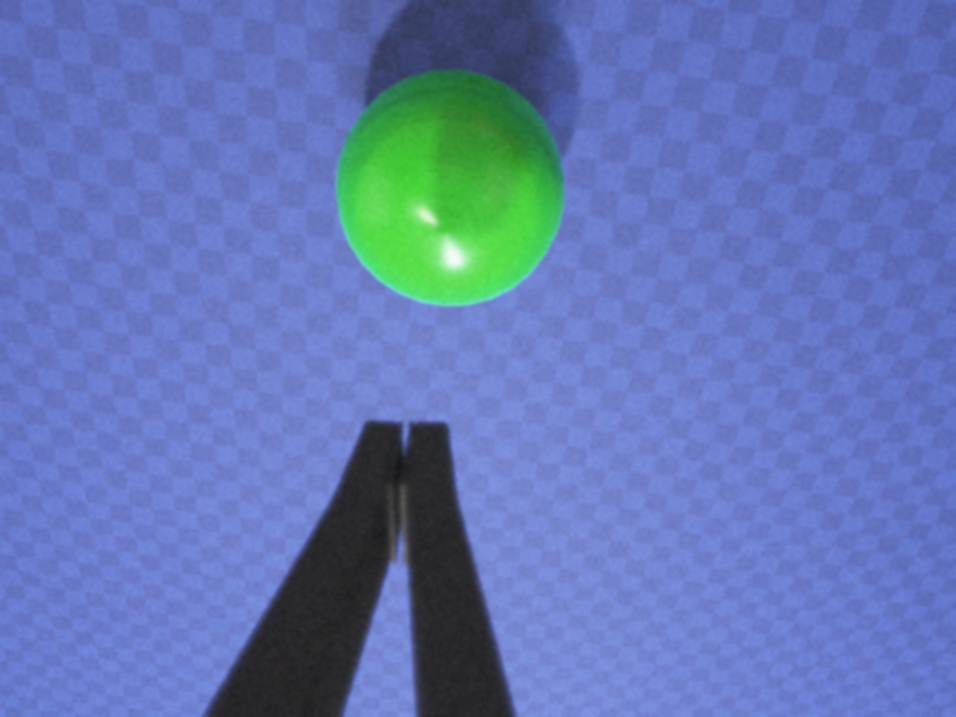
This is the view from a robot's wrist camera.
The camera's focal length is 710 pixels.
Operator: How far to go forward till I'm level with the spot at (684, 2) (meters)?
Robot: Approximately 0.107 meters.
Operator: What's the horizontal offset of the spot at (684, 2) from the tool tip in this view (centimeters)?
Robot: Roughly 6.5 centimeters right.
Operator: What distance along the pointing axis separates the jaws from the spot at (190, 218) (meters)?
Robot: Still 0.111 meters.
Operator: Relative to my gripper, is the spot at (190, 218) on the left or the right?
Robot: Left.
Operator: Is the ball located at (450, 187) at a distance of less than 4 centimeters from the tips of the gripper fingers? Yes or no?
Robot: No.
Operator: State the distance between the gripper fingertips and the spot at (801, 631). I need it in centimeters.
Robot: About 24.6 centimeters.
